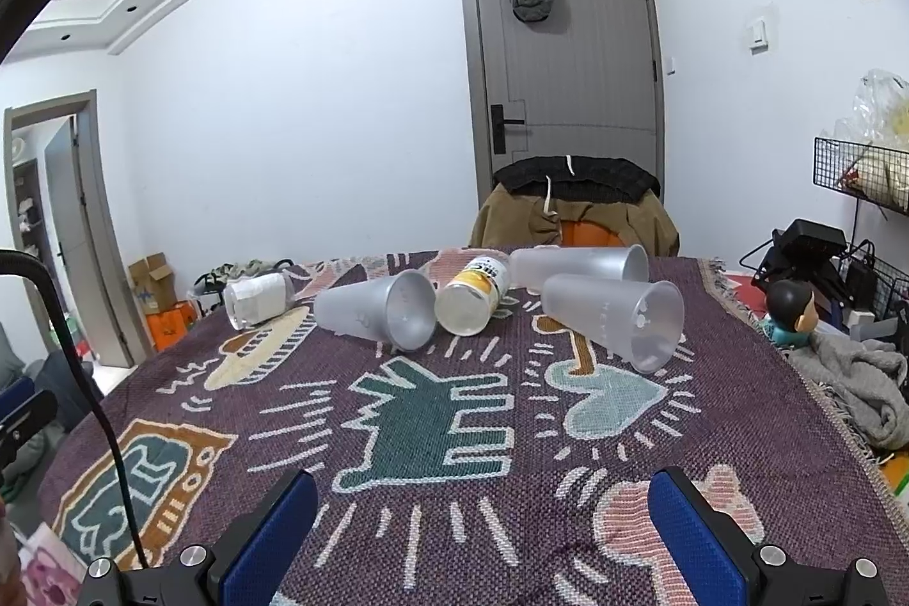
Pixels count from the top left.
(1) Suppose someone rolled the doll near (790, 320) directly at the white bottle near (467, 303). Would it head toward the left or right of the photo?
Solution: Left.
(2) If each half of the frame held a separate inventory, which half's inventory, left or right, would be missing the doll?
Solution: Left.
